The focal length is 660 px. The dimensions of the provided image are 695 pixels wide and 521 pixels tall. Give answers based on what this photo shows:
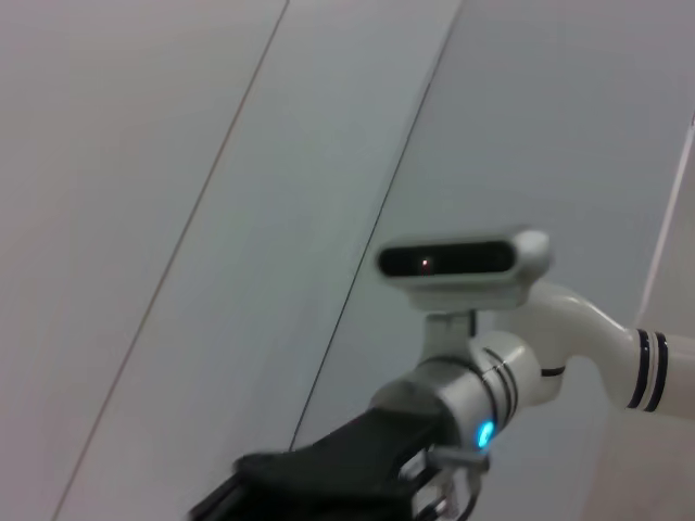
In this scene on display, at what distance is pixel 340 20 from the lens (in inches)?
32.26

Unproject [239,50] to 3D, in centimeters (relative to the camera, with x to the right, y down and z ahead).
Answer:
(-10.2, -21.6, 67.5)

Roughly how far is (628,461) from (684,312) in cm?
43.2

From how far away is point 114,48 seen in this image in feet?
1.801

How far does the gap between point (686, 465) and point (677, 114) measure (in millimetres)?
1094

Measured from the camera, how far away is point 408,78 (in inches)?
39.66

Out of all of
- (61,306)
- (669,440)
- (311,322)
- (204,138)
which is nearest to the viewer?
(61,306)

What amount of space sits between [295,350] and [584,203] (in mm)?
448

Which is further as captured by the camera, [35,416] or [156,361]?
[156,361]

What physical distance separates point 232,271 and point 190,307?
0.071 metres

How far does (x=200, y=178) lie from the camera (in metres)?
0.667

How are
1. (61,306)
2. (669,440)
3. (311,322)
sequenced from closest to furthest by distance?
(61,306) < (311,322) < (669,440)

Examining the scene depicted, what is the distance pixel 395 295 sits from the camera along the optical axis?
0.977m

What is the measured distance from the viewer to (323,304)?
3.093 feet

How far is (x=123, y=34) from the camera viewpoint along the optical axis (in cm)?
55.4

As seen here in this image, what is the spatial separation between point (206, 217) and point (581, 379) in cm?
51.7

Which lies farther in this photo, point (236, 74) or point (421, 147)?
point (421, 147)

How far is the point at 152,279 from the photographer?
2.105 ft

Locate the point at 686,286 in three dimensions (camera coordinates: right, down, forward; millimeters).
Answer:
(937, 61, 1808)

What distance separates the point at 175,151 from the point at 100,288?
0.146 meters

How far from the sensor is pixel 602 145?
939 millimetres

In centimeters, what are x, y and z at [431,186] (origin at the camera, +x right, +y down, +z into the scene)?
(14.0, -11.9, 101.2)

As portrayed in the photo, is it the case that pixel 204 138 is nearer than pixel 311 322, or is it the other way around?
pixel 204 138
